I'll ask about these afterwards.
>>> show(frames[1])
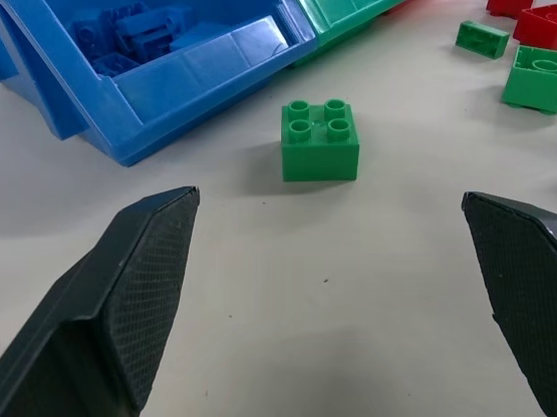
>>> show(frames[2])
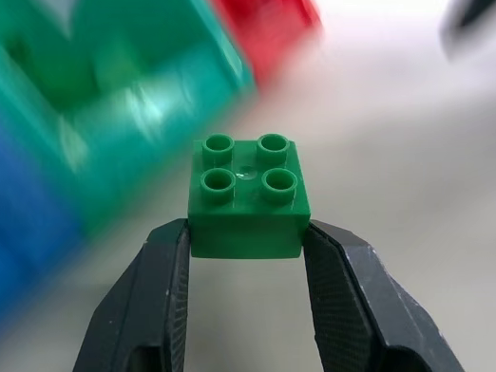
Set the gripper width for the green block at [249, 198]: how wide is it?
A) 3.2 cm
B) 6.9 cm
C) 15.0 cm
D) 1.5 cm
A

